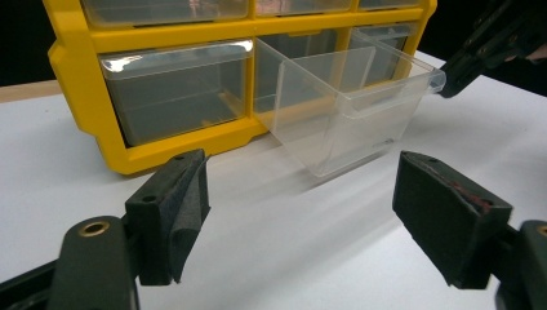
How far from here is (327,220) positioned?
22.8 centimetres

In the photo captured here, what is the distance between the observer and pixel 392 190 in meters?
0.266

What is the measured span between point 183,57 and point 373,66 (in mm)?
188

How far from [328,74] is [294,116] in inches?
2.54

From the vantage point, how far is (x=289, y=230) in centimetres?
21.8

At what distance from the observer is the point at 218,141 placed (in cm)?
27.1

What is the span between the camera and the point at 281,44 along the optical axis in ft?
0.872

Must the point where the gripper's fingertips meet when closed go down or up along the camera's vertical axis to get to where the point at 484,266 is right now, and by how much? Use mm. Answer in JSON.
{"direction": "down", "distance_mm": 21}

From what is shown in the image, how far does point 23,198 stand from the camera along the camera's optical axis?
0.217m

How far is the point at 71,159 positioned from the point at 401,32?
0.385 metres

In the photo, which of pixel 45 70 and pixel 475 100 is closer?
pixel 45 70

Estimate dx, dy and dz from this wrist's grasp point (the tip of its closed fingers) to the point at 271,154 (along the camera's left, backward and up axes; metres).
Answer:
(0.012, -0.177, 0.008)

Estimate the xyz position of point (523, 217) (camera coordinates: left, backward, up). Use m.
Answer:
(-0.225, -0.251, -0.056)

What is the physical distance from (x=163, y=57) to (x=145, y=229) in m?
0.169

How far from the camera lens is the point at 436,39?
0.659m

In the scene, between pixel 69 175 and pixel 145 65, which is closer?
pixel 145 65

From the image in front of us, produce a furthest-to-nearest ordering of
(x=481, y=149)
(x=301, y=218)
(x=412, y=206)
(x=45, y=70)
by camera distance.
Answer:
(x=45, y=70)
(x=481, y=149)
(x=301, y=218)
(x=412, y=206)

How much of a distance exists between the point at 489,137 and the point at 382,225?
9.41 inches

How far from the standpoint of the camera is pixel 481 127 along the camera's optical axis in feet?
1.225

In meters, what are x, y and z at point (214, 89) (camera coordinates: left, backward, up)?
(0.054, -0.254, 0.060)

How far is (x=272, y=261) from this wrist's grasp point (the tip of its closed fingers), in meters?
0.106

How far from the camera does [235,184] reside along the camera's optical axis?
25.2cm

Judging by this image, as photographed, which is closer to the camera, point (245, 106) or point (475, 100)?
point (245, 106)

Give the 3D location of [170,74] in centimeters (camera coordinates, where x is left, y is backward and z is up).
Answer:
(8.2, -22.2, 6.4)

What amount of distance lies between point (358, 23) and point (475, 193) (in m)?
0.272

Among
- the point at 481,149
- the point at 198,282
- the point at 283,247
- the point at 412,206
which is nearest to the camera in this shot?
the point at 412,206

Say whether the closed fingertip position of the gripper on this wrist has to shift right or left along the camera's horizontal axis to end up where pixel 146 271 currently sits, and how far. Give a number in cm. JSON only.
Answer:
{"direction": "left", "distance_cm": 4.2}
